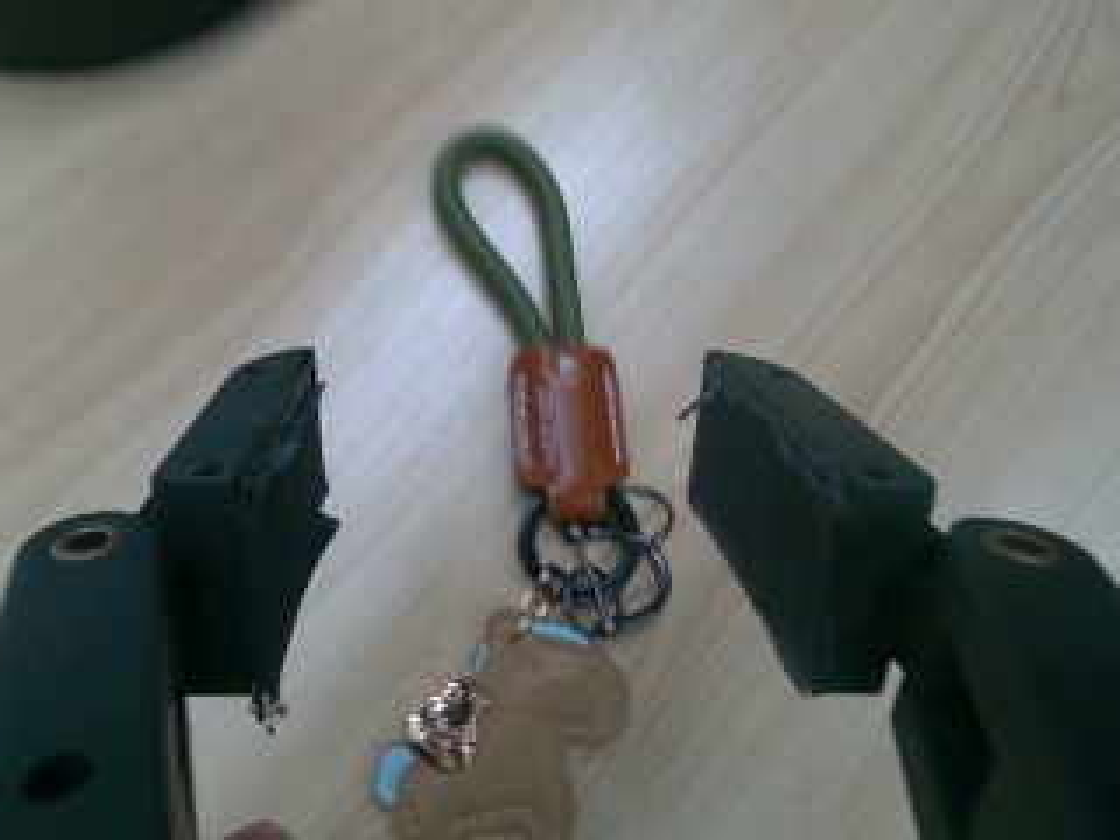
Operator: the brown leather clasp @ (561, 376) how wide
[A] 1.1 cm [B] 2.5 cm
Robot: B
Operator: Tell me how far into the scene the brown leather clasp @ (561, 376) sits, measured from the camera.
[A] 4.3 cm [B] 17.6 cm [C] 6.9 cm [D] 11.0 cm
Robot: B
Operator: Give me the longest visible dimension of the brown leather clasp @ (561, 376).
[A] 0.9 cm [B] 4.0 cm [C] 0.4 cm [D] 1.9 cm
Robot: B
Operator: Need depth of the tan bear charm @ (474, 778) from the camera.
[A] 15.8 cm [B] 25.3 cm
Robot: A
